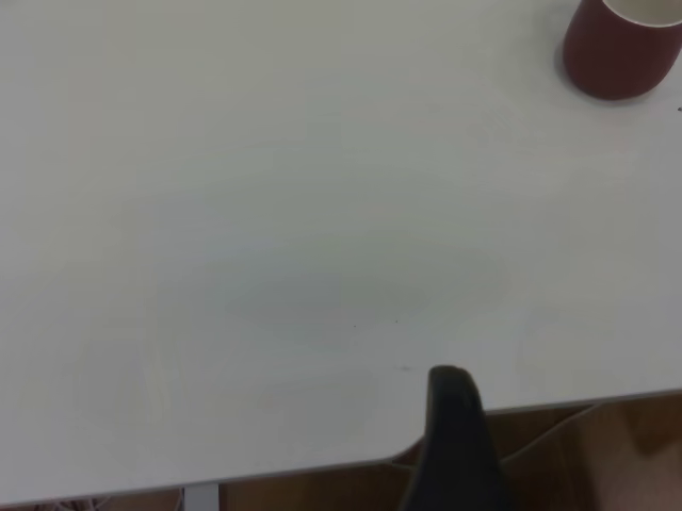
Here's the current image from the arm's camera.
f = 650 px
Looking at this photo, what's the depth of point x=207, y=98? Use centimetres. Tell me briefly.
Its depth is about 57.5 cm.

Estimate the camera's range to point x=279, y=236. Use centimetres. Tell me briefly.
The camera is 51.7 cm from point x=279, y=236.

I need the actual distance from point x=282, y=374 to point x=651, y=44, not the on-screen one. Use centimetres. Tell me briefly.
37.3 cm

